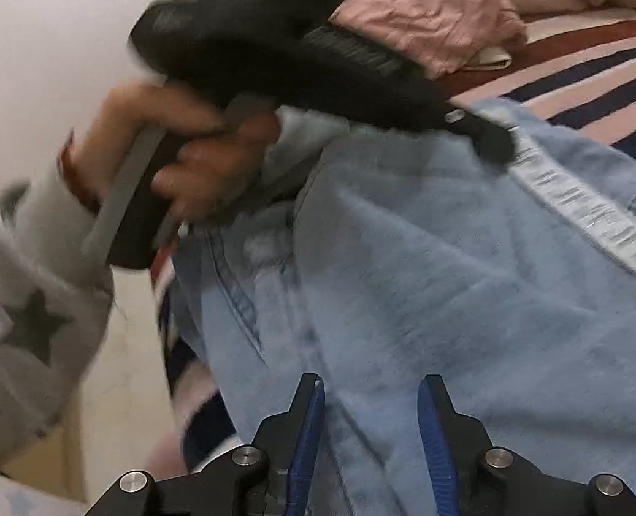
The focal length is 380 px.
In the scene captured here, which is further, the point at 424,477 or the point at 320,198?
the point at 320,198

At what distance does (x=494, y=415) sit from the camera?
0.102m

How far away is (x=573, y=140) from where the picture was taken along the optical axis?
0.544 feet

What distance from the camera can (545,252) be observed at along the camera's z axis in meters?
0.135

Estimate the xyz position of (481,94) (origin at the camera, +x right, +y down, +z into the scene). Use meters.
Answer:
(0.165, -0.176, 0.342)

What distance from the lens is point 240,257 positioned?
7.53 inches

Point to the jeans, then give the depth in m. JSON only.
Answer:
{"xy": [526, 339], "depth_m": 0.112}

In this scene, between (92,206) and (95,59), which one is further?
(95,59)

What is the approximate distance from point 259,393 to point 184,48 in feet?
0.448

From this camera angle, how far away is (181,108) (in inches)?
5.73

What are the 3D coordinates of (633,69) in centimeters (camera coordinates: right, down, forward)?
(37.2, -24.8, 29.6)

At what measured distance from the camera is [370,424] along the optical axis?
0.378ft

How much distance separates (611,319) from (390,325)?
84mm

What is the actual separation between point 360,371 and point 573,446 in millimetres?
79

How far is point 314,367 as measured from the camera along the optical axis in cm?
13.7

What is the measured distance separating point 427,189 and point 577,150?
89 mm

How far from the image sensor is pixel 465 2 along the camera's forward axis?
0.357m

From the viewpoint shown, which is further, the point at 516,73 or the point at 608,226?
the point at 516,73
